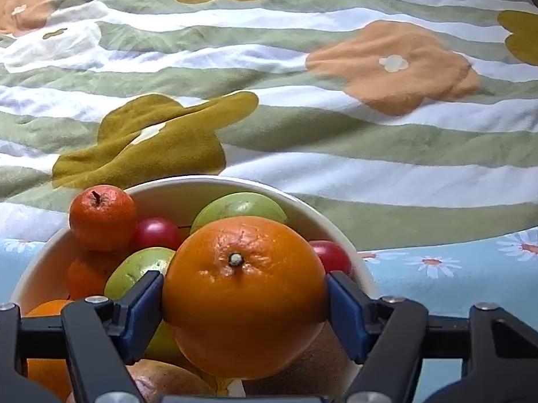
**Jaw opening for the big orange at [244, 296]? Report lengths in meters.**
Just about 0.049 meters.

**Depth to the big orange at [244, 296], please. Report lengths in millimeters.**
That's 116 millimeters.

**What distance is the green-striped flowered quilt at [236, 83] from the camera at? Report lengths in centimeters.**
I'd say 67.9 centimeters.

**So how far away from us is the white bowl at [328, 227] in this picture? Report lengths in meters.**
Maybe 0.223 meters.

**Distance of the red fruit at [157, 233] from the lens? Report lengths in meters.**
The depth is 0.239 meters.

